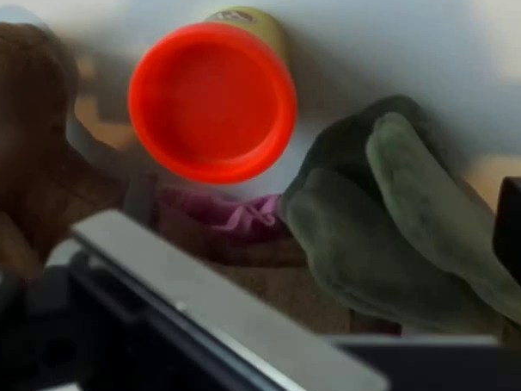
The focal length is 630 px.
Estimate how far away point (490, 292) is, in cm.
18.0
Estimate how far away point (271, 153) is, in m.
0.194
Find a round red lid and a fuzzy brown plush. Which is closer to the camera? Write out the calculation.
Round red lid: pixel (216, 98), depth: about 19.5 cm
Fuzzy brown plush: pixel (20, 114), depth: about 22.3 cm
Depths: 19.5 < 22.3
Answer: round red lid
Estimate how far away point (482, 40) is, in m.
0.219
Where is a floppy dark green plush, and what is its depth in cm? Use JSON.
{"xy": [389, 208], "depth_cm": 17.7}
